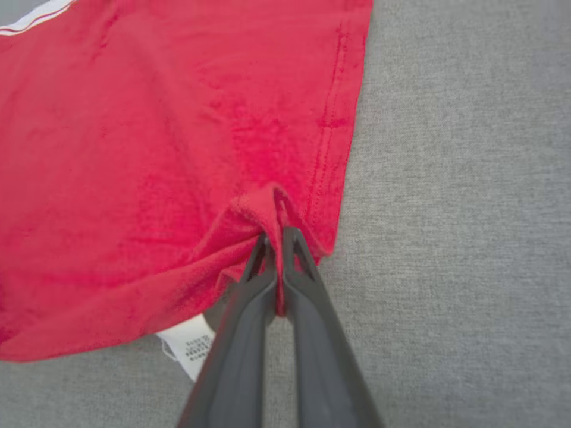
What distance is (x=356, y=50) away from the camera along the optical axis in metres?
0.182

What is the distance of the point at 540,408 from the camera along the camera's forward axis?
11.9 cm

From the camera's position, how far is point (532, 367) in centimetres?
12.3

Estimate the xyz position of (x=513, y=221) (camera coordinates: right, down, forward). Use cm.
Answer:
(10.5, 0.3, 13.9)

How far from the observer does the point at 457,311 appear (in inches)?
5.19

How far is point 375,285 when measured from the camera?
0.458 ft

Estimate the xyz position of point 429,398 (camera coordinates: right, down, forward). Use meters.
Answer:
(0.061, 0.078, 0.126)

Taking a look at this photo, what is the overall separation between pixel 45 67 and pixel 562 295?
391mm

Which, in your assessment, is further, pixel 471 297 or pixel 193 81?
pixel 193 81

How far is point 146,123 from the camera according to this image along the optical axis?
0.196m

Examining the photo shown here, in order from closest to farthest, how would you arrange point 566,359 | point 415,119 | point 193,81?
point 566,359 < point 415,119 < point 193,81

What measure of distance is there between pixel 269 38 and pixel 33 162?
19.6 cm

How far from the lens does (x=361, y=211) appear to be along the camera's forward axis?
5.95 inches

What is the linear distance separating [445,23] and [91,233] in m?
0.258

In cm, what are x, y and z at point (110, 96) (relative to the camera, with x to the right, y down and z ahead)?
(-13.3, -9.0, 21.3)

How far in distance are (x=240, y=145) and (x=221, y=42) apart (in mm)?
91

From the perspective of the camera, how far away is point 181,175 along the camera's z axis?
0.177 metres

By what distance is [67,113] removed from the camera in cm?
21.6

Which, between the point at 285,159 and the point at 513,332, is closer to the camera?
the point at 513,332

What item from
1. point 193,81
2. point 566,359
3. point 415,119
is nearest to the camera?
point 566,359

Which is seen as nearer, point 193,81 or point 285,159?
point 285,159

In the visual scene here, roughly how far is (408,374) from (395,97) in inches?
5.60

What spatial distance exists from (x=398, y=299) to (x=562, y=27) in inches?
7.45
